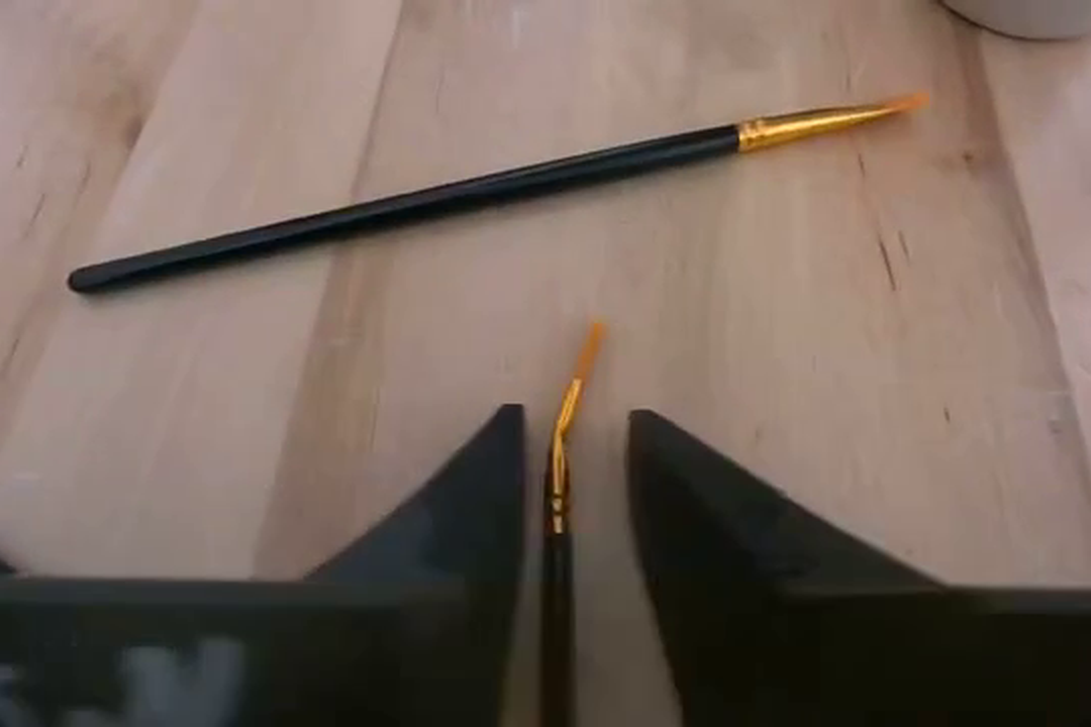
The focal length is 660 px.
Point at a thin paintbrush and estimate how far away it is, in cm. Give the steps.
Position in the image: (631, 160)
Endpoints: (68, 281), (925, 96)
Apparent size = √((925 − 68)² + (281 − 96)²) = 877 px
Actual size ≈ 16.3 cm
Distance from the camera = focal length × actual size ÷ apparent size = 660 × 16.3 ÷ 877 = 12.3 cm
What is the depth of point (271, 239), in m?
0.108
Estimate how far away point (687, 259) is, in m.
0.113
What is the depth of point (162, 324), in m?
0.104
